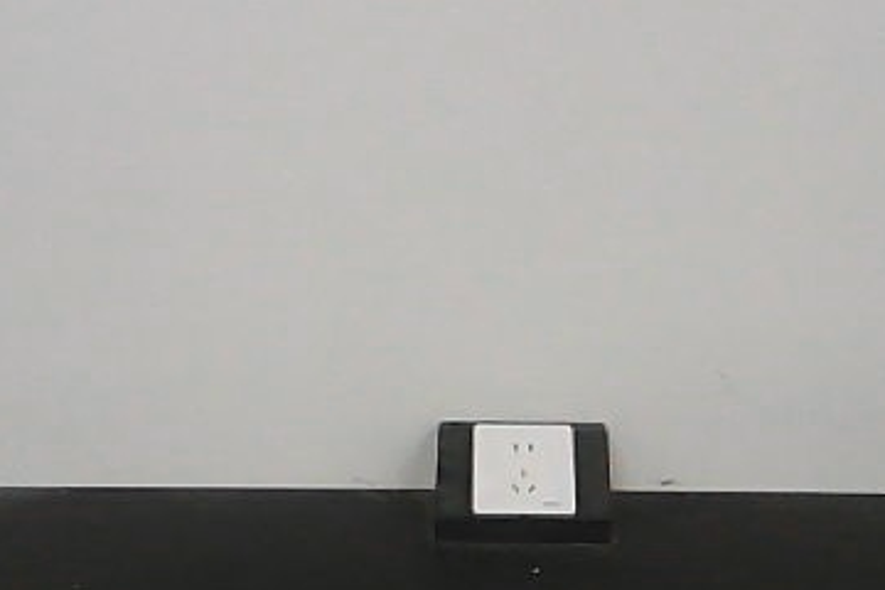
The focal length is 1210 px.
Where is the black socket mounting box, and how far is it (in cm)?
(593, 522), 99.1 cm
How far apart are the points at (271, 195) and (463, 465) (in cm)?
27.0
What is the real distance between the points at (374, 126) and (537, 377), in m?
0.250
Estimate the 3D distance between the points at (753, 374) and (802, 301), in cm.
7.6
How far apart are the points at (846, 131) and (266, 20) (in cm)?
45.7
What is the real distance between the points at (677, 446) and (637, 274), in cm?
16.2
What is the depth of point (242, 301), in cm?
100.5
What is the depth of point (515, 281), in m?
1.002
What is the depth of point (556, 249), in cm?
98.8
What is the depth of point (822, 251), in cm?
98.4
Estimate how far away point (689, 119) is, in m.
0.942
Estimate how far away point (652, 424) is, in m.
1.053
